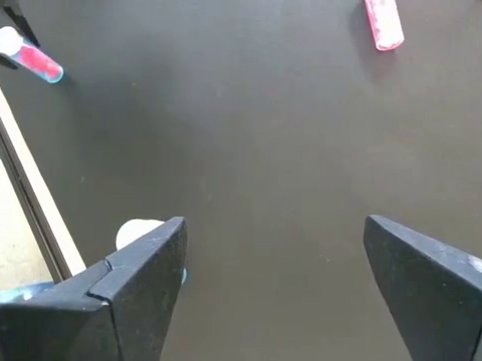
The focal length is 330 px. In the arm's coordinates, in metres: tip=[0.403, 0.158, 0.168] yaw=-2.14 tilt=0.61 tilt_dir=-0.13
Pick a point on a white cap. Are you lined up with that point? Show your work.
White cap: at (7, 39)
Spot straight below the gripper: (326, 240)
Error right in the picture ≈ -0.272 m
Error up in the picture ≈ 0.182 m
Picture right, in the arm's axes = (cos(yaw), sin(yaw)) = (cos(-2.14), sin(-2.14)) = (-0.539, -0.842)
Picture up, in the arm's axes = (-sin(yaw), cos(yaw)) = (0.842, -0.539)
Move = error right × picture right + error up × picture up = -0.272 × (-0.539, -0.842) + 0.182 × (0.842, -0.539) = (0.300, 0.131) m
New position = tip + move = (0.403, 0.158) + (0.300, 0.131) = (0.703, 0.289) m
Length of the move = √(0.300² + 0.131²) = 0.327 m
Lined up (within 0.02 m)? 0.327 ≥ 0.02, so no
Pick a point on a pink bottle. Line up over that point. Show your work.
Pink bottle: at (380, 25)
Spot straight below the gripper: (326, 240)
Error right in the picture ≈ 0.054 m
Error up in the picture ≈ 0.181 m
Picture right, in the arm's axes = (cos(yaw), sin(yaw)) = (cos(-2.14), sin(-2.14)) = (-0.539, -0.842)
Picture up, in the arm's axes = (-sin(yaw), cos(yaw)) = (0.842, -0.539)
Move = error right × picture right + error up × picture up = 0.054 × (-0.539, -0.842) + 0.181 × (0.842, -0.539) = (0.123, -0.143) m
New position = tip + move = (0.403, 0.158) + (0.123, -0.143) = (0.526, 0.015) m
Length of the move = √(0.123² + (-0.143)²) = 0.189 m
Lined up to begin with (within 0.02 m)? 0.189 ≥ 0.02, so no
